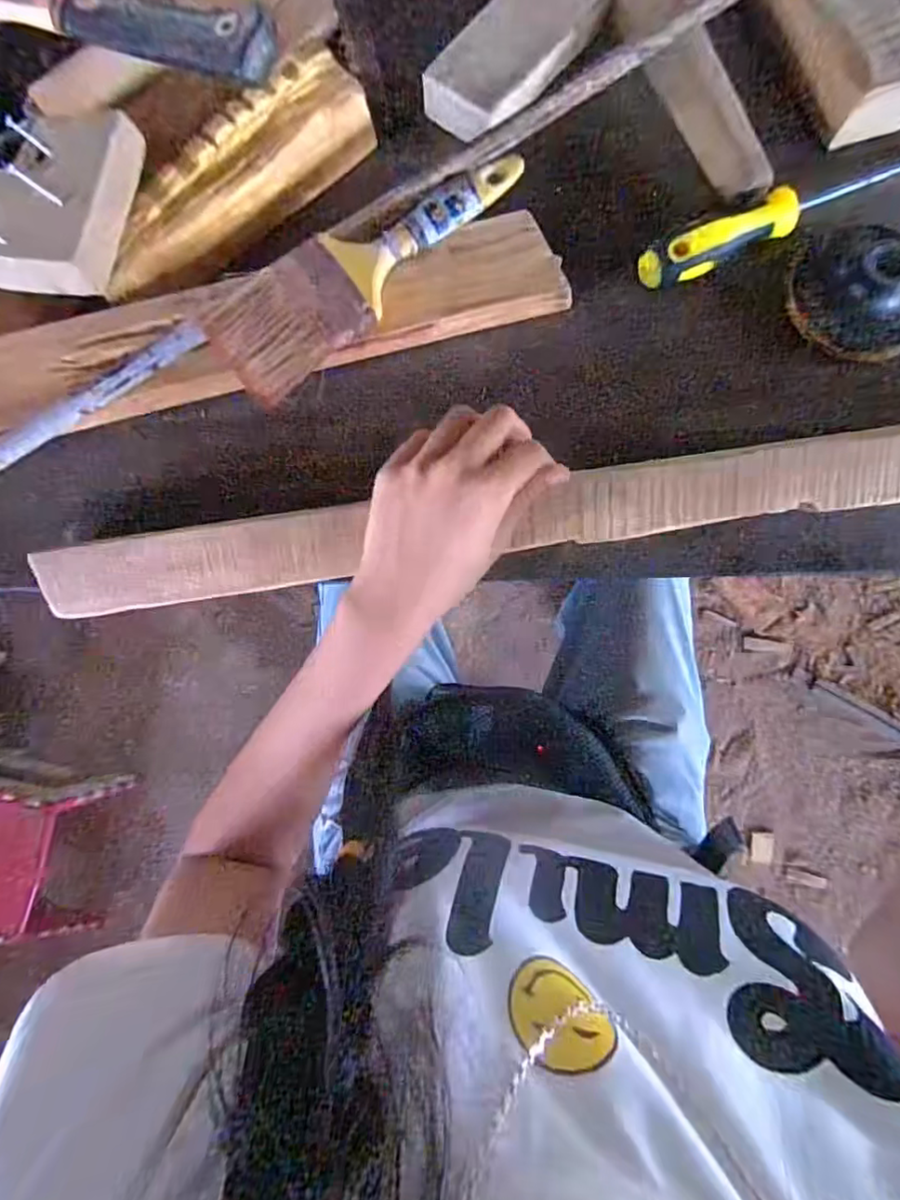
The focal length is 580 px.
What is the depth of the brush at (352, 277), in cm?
34.4
